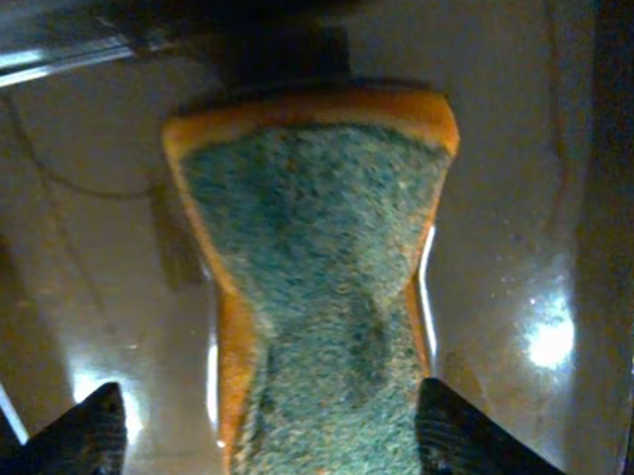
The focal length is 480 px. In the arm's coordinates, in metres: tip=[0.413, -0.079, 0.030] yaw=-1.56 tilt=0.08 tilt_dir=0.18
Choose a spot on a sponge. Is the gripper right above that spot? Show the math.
Sponge: at (317, 266)
Spot straight below the gripper: (272, 355)
Offset right in the image ~ 0.009 m
Offset up in the image ~ 0.022 m
Image right, in the arm's axes = (cos(yaw), sin(yaw)) = (cos(-1.56), sin(-1.56)) = (0.011, -1.000)
Image up, in the arm's axes = (-sin(yaw), cos(yaw)) = (1.000, 0.011)
Move = offset right * image right + offset up * image up = 0.009 * (0.011, -1.000) + 0.022 * (1.000, 0.011) = (0.022, -0.009) m
New position = tip + move = (0.413, -0.079) + (0.022, -0.009) = (0.435, -0.088) m
Length of the move = sqrt(0.022**2 + (-0.009)**2) = 0.024 m
Lined up (within 0.02 m)? 0.024 >= 0.02, so no
